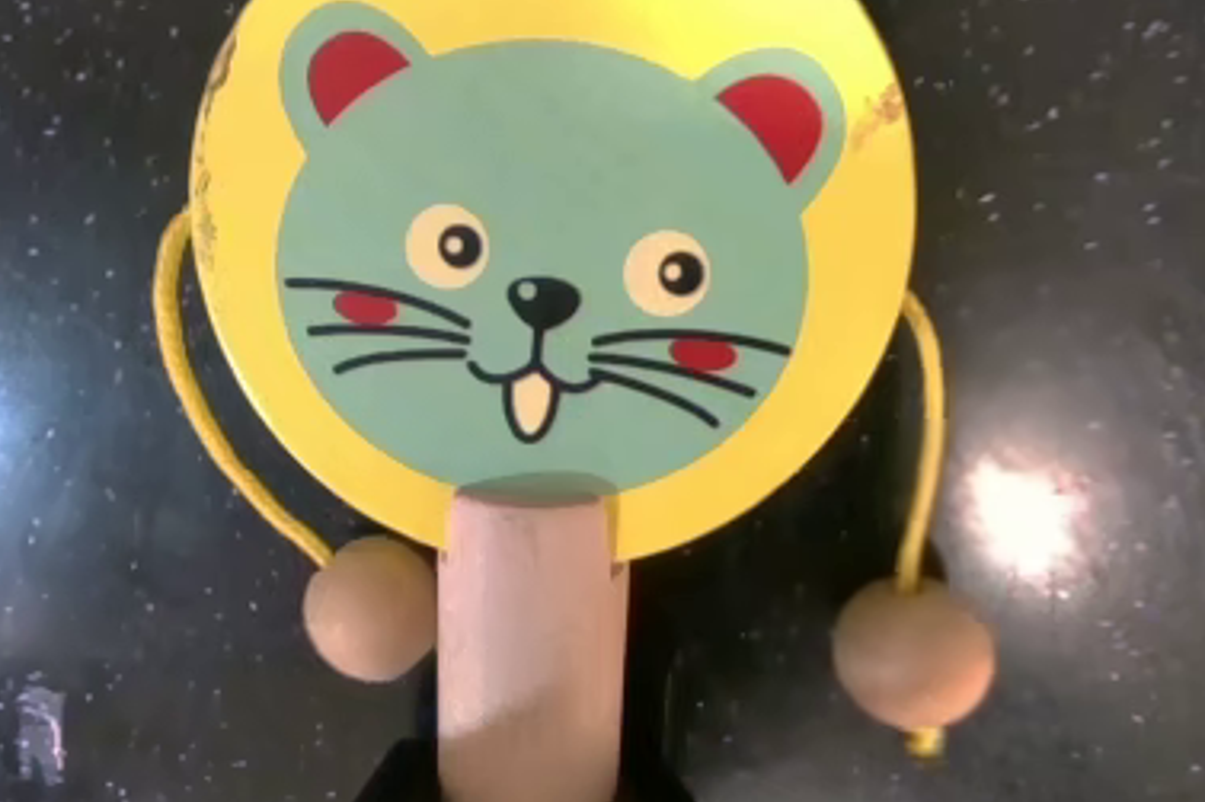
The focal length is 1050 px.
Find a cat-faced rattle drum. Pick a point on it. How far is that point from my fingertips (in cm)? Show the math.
Where the fingertips would meet: pixel (537, 762), depth ~ 9.9 cm
Cat-faced rattle drum: pixel (544, 225), depth ~ 7.4 cm
Forward = object depth - fingertip depth = 7.4 - 9.9 = -2.5 cm
Right of the fingertips ~ 0.0 cm
Down from the fingertips ~ -4.6 cm
Straight-line distance = sqrt(forward**2 + right**2 + down**2) = sqrt((-2.5)**2 + 0.0**2 + (-4.6)**2) = 5.2 cm
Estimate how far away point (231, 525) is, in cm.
9.3
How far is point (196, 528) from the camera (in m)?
0.093
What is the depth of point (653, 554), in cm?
9.0
